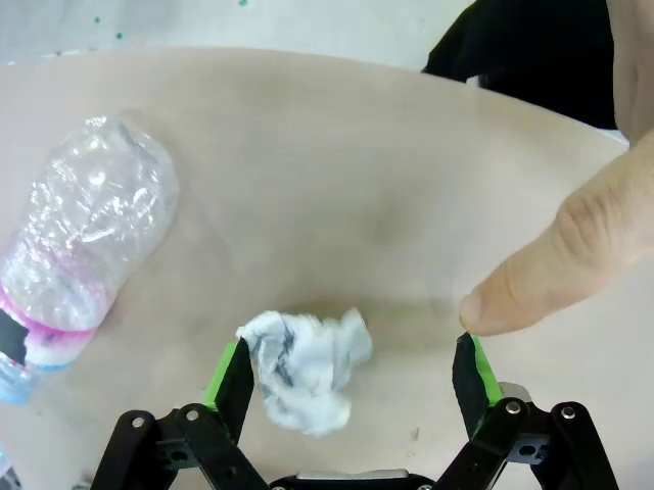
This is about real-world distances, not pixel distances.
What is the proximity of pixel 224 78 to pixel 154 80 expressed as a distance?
1.32 inches

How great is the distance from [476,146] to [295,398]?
5.06 inches

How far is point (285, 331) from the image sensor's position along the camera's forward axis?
141 millimetres

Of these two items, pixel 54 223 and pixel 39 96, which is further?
pixel 39 96

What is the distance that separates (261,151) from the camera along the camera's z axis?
0.147m

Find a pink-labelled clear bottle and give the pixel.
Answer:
(77,256)

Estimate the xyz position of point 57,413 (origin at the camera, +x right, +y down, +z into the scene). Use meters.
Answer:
(-0.181, 0.109, 0.179)

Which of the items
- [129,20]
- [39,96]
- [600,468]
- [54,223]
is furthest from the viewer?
[129,20]

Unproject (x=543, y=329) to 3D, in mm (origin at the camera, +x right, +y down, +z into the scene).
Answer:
(107, 40, 162)

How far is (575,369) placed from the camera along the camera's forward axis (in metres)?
0.167

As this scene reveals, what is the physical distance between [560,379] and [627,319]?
5.5cm

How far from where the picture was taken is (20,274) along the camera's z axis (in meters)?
0.107

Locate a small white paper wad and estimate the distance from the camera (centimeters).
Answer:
(301,366), 13.9 centimeters

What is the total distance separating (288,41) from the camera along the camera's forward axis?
0.878 m

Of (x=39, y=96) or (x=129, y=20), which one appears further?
(x=129, y=20)

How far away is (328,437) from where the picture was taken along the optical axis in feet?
0.575

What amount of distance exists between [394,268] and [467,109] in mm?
75

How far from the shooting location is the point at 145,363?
168 millimetres

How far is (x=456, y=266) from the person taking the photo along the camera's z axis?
0.511 ft
